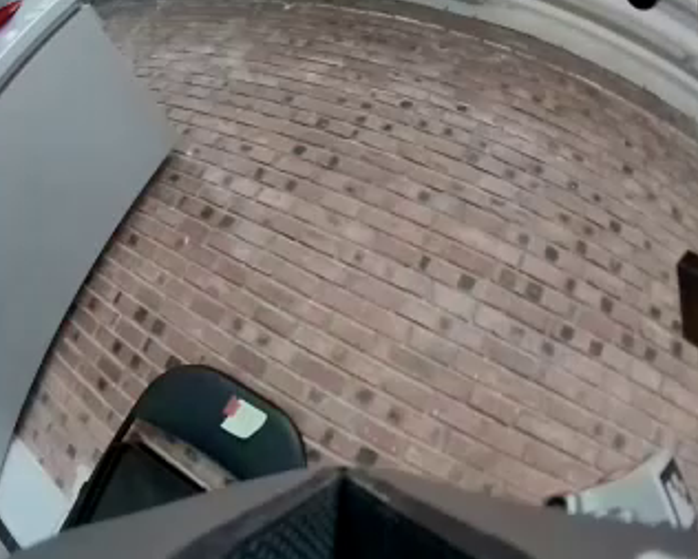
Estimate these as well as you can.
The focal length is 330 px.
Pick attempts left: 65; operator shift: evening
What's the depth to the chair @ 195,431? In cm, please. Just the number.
68.0
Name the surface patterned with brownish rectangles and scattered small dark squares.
Brick-patterned floor
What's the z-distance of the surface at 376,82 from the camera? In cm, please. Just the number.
103.7
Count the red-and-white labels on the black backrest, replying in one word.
One
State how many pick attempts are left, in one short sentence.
There are 65 pick attempts left.
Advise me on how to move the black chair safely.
Grip it firmly by its backrest frame and keep fingers clear of any folding joints.
